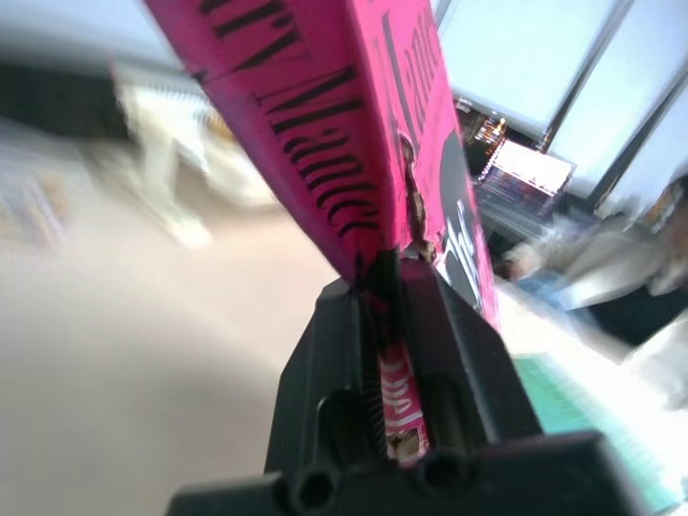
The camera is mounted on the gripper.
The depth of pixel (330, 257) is 3 inches.
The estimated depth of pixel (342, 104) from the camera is 3 inches.
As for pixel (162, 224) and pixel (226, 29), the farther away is pixel (162, 224).
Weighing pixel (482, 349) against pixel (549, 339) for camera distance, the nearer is pixel (482, 349).
